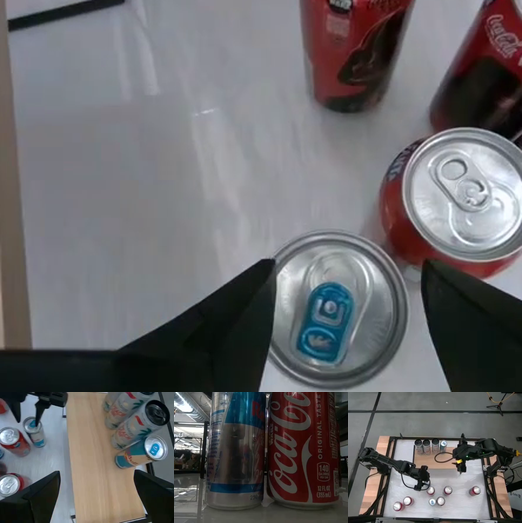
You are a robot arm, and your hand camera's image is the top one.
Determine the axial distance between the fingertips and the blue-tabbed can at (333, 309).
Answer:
Around 0.9 centimetres to go.
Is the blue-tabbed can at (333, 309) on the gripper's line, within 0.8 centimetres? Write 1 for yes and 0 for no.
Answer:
0
